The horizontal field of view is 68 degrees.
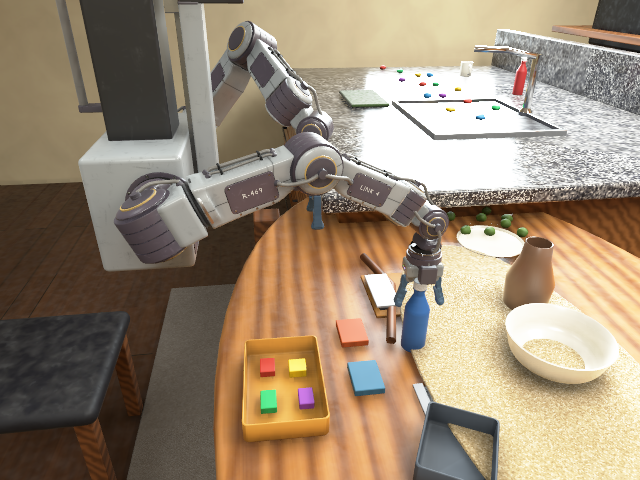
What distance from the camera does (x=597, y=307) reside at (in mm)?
1174

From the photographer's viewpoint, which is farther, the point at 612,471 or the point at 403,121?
the point at 403,121

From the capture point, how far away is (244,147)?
158.23 inches

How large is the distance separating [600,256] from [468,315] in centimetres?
55.9

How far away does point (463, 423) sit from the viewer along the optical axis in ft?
2.74

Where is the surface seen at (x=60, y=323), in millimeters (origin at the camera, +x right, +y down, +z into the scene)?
(-875, 281, 1608)

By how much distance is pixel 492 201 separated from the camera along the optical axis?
4.913ft

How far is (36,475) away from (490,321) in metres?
1.57

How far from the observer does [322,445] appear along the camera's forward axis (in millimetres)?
818

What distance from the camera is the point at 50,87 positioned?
3.60 meters

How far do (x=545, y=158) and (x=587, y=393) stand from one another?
1063 mm

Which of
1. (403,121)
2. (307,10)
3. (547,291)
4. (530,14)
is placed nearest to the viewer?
(547,291)

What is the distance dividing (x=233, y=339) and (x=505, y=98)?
2.24 meters

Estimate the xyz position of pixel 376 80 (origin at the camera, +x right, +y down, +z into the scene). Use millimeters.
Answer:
(367, -1035, 3095)

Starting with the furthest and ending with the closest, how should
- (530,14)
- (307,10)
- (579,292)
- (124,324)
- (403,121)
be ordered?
1. (530,14)
2. (307,10)
3. (403,121)
4. (124,324)
5. (579,292)

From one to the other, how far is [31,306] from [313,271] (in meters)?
1.88

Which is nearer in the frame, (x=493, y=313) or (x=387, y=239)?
(x=493, y=313)

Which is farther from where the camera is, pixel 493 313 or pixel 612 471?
pixel 493 313

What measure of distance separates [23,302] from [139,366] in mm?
887

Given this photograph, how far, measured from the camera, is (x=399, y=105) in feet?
7.74

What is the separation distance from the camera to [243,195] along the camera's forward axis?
72.3 centimetres

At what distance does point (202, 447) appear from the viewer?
169.9cm

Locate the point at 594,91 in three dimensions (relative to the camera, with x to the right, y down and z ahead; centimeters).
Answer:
(150.0, -81.2, 260.8)
